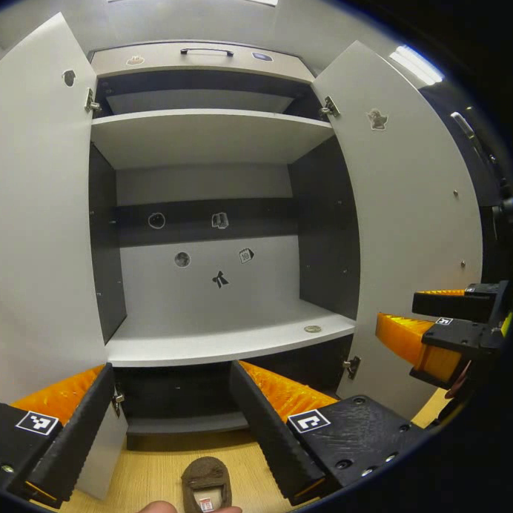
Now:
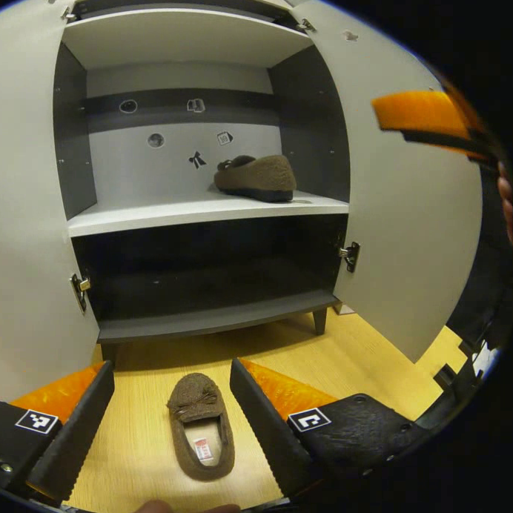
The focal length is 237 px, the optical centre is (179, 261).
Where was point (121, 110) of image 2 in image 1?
[150, 225]
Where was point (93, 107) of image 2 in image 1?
[124, 219]
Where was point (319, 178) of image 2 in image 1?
[331, 298]
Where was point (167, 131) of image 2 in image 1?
[193, 250]
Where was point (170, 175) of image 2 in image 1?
[195, 291]
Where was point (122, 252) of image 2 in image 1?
hidden
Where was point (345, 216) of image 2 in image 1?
[350, 336]
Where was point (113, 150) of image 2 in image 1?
[142, 268]
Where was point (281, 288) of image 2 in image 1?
hidden
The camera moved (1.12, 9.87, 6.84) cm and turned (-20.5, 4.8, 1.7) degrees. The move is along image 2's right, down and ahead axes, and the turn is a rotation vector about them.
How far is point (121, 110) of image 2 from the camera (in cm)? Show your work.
Match in image 1: (150, 225)
Lens distortion: too large to triangulate
Estimated depth ≈ 44.1 cm
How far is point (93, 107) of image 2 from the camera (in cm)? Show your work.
Match in image 1: (124, 219)
Lens distortion: too large to triangulate
Estimated depth ≈ 42.5 cm
